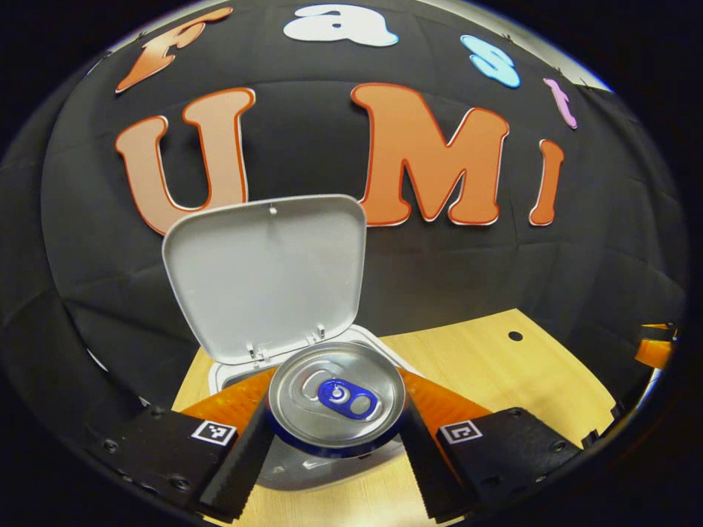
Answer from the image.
shallower of point (185, 192) and the unlabelled can @ (336, 395)	the unlabelled can @ (336, 395)
the open bin @ (232, 373) distance from the unlabelled can @ (336, 395)	21.1cm
larger camera distance the open bin @ (232, 373) or point (503, 325)	point (503, 325)
point (419, 385) range from camera	11.2cm
distance from camera to point (493, 196)	47.6cm
point (284, 182) depth estimate	37.8cm
sensor-to-point (239, 123) distance	30.0cm
point (440, 104) camera range	35.1cm
